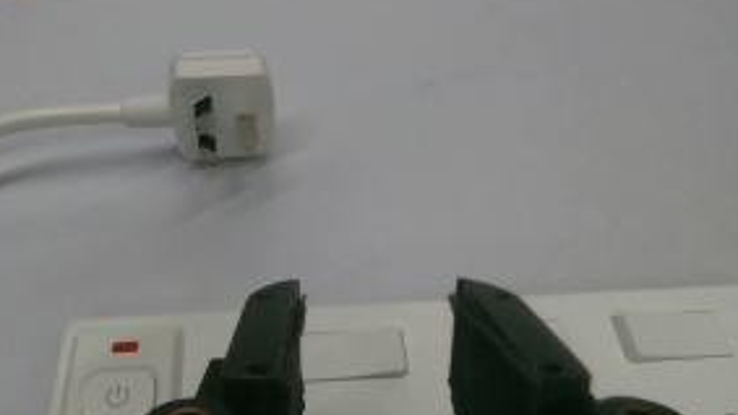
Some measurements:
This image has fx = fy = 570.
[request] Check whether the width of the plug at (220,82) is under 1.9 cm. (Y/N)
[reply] N
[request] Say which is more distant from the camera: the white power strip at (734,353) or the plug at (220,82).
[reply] The plug is the more distant one.
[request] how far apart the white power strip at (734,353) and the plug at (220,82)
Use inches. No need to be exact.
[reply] It's about 7 in.
